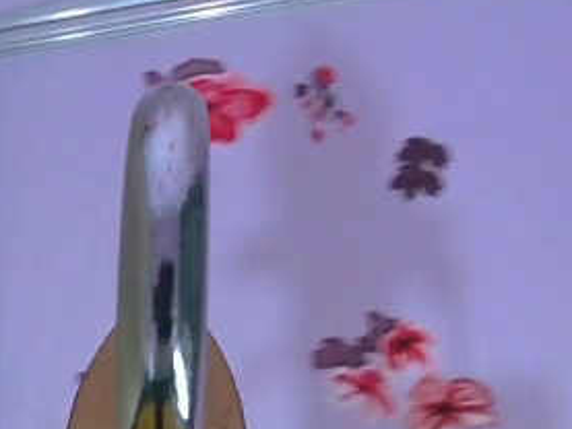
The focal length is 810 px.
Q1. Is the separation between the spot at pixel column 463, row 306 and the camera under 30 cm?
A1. no

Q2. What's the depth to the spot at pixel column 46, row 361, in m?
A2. Depth: 0.658 m.

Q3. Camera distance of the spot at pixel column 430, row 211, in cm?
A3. 70.1 cm from the camera.

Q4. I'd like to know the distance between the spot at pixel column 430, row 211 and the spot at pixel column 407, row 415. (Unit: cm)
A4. Around 16.8 cm, point to point.

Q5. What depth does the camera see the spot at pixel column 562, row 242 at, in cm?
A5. About 69.5 cm.

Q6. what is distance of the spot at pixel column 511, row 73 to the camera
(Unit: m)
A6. The camera is 0.737 m from the spot at pixel column 511, row 73.

